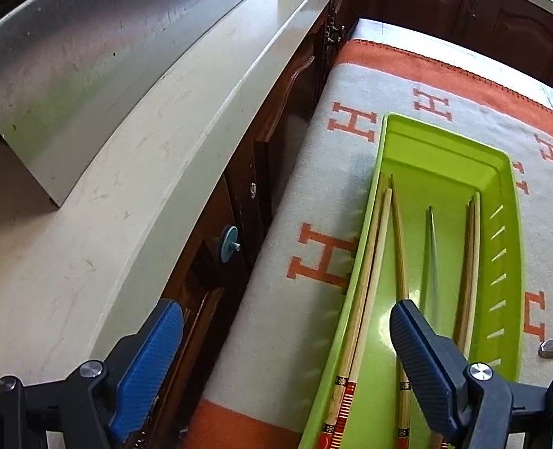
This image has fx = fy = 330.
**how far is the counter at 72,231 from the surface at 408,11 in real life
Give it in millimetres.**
965

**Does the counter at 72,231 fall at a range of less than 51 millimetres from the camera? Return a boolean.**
false

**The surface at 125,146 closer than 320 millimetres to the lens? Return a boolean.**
true

